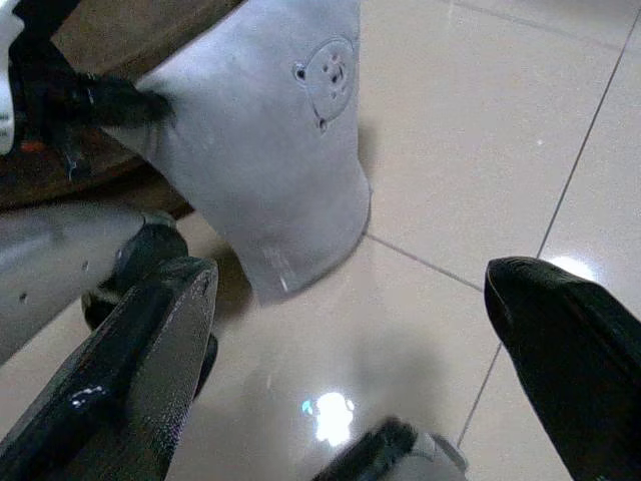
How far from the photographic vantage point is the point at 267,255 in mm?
539

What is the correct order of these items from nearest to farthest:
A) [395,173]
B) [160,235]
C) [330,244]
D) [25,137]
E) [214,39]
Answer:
[25,137] → [214,39] → [160,235] → [330,244] → [395,173]

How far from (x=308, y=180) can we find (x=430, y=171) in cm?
30.9

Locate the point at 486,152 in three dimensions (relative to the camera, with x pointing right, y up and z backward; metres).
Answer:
(0.290, 0.147, -0.705)

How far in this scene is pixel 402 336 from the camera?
0.61m

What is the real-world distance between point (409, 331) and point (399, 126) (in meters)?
0.37

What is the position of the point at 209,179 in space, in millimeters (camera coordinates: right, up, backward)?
(-106, 56, -396)

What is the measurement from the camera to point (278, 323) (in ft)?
2.06

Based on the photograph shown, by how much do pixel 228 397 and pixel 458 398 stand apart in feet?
1.06

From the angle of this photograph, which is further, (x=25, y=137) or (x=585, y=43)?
(x=585, y=43)

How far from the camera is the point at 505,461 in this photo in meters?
0.52

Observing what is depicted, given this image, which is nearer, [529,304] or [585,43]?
[529,304]

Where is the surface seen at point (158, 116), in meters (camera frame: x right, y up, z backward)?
(-0.132, 0.100, -0.336)

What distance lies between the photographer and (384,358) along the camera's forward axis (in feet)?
1.96

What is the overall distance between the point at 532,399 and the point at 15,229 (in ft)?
1.06

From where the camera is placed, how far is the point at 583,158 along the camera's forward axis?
0.68 m

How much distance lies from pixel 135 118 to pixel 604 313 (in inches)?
13.21

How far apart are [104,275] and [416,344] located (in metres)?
0.43

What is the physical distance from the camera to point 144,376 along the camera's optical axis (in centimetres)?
6.4

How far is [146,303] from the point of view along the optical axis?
2.80 inches

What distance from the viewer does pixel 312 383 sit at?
0.59 m

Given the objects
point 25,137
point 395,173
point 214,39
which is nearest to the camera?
point 25,137

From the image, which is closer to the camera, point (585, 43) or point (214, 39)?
point (214, 39)
